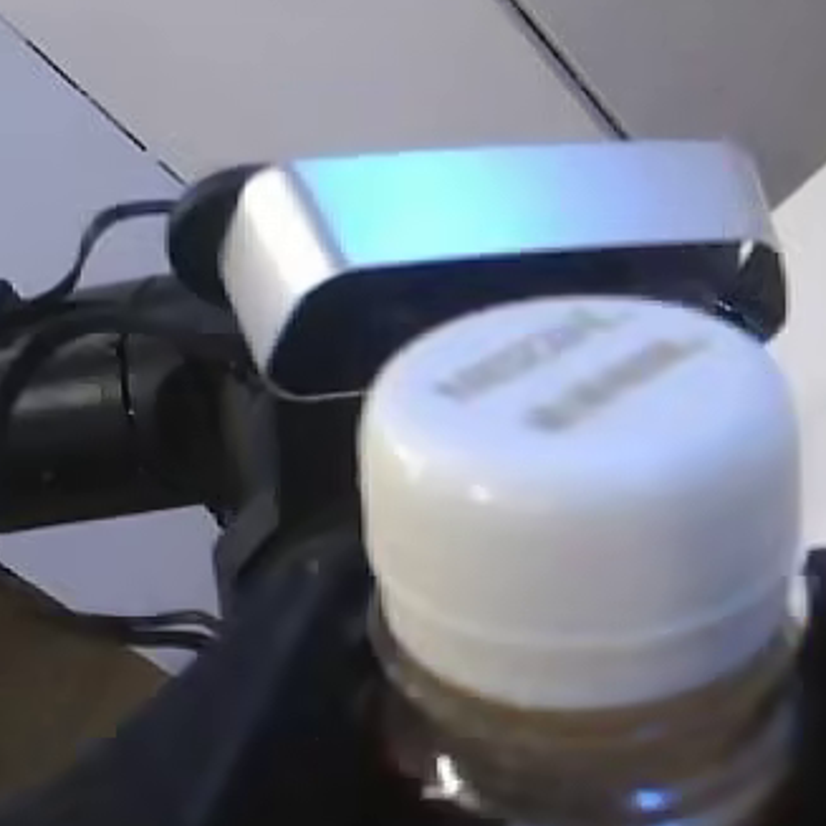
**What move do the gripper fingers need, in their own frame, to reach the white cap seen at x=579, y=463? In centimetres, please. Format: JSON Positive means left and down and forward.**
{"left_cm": -0.2, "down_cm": -2.8, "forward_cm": -2.3}

